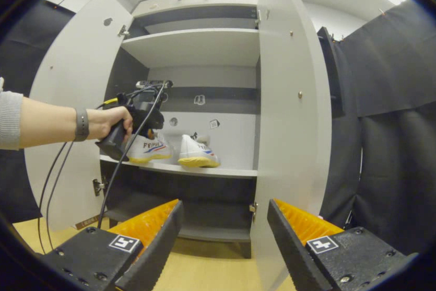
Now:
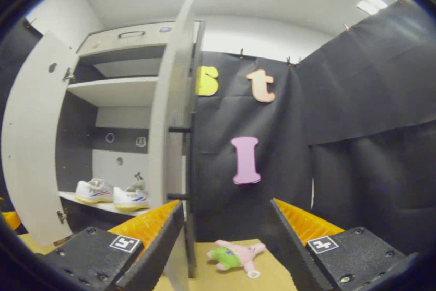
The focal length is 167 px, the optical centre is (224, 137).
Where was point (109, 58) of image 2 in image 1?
[165, 18]
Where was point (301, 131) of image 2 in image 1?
[350, 103]
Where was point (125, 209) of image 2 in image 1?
[193, 163]
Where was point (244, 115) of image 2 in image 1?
hidden
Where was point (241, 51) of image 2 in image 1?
hidden
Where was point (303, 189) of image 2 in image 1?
[353, 160]
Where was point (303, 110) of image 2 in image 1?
[351, 83]
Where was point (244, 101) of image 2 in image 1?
hidden
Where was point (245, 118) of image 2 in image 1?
hidden
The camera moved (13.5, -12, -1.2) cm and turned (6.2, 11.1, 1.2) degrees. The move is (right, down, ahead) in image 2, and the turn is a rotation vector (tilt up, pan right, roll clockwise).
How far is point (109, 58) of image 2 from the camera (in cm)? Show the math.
Match in image 1: (165, 18)
Lens distortion: too large to triangulate
Estimated depth ≈ 47.8 cm
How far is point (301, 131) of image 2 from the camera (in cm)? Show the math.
Match in image 1: (350, 103)
Lens distortion: too large to triangulate
Estimated depth ≈ 102.5 cm
